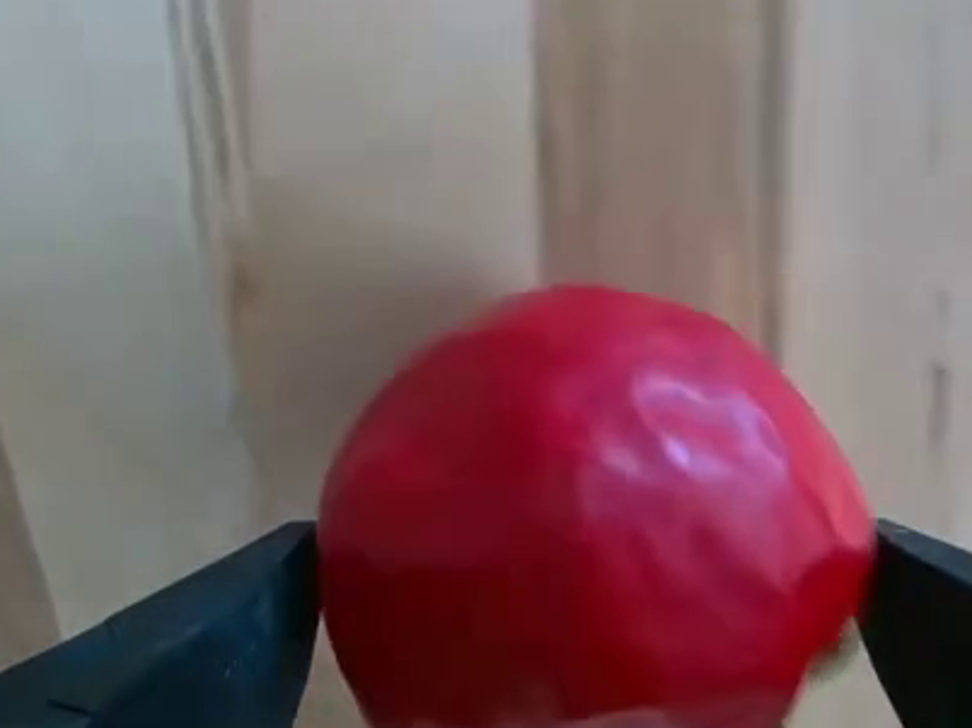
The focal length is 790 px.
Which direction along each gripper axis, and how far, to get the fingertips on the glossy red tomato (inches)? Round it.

0 to the left, 1 up and 1 back

